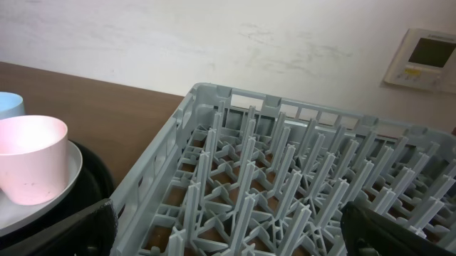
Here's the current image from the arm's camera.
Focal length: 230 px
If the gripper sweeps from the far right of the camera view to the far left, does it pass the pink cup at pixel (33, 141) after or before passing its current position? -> After
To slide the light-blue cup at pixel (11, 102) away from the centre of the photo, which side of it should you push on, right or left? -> Right
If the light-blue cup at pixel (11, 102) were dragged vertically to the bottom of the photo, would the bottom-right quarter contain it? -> No
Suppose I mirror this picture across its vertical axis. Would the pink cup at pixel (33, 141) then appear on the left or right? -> Right
